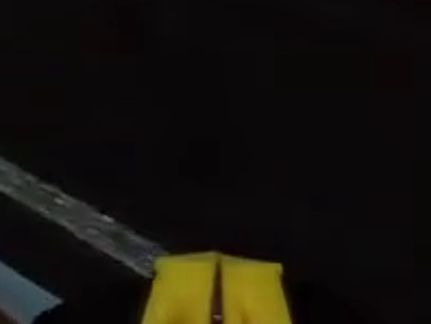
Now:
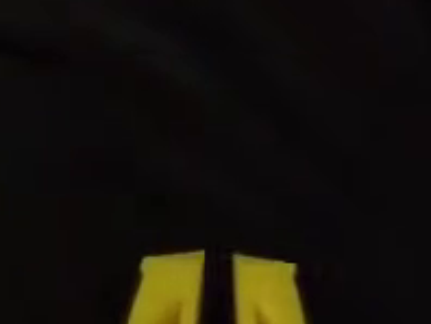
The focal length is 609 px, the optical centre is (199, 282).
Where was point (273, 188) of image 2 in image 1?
out of view
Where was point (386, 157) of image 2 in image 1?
out of view
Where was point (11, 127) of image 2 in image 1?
out of view
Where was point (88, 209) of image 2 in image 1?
out of view
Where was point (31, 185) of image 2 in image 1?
out of view
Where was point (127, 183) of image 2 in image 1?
out of view
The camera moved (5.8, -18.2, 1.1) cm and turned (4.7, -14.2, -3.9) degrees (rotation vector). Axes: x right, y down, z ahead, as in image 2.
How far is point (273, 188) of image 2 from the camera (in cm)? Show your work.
Match in image 1: out of view, so can't triangulate
Depth by eye ≈ 24.4 cm
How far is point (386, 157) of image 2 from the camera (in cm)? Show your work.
Match in image 1: out of view, so can't triangulate
Depth by eye ≈ 23.2 cm
